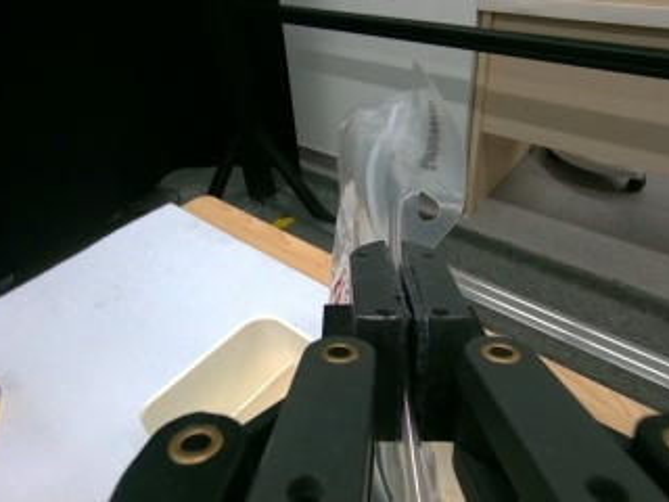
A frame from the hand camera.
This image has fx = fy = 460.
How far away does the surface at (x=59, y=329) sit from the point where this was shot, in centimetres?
52.6 centimetres or so.
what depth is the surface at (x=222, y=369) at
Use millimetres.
Looks like 372 millimetres.
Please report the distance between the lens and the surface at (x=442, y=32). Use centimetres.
Around 96.8 centimetres.
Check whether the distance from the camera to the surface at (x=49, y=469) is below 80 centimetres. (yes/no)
Yes
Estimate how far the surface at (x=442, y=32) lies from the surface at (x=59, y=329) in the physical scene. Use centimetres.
Roughly 89.8 centimetres.
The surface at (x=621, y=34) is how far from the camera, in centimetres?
Its depth is about 99.9 centimetres.
